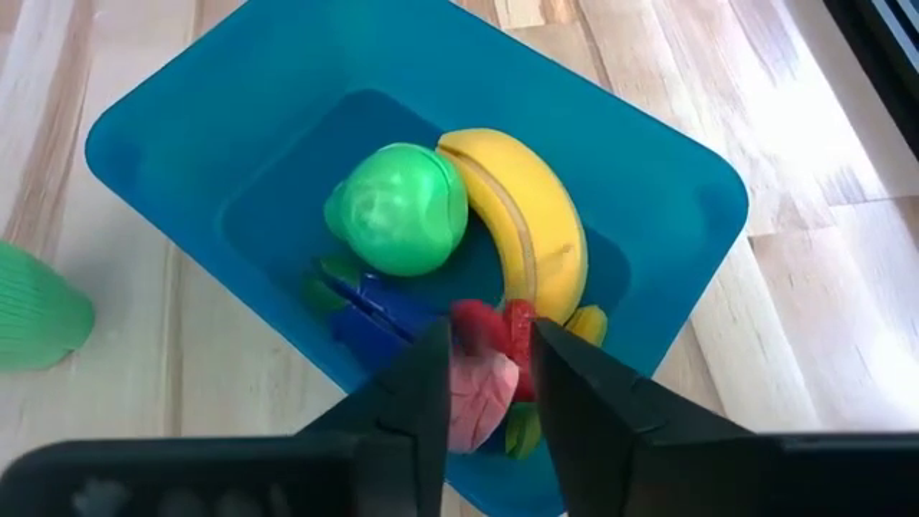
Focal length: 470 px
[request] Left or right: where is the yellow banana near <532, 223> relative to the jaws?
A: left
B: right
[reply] B
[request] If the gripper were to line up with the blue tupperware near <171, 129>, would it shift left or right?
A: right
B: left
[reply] B
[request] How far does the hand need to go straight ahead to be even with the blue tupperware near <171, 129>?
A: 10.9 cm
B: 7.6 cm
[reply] B
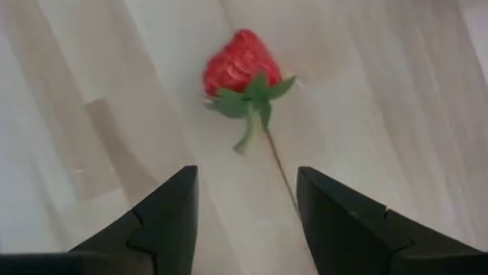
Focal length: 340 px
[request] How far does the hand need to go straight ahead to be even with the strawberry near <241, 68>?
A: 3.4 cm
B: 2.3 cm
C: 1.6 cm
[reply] A
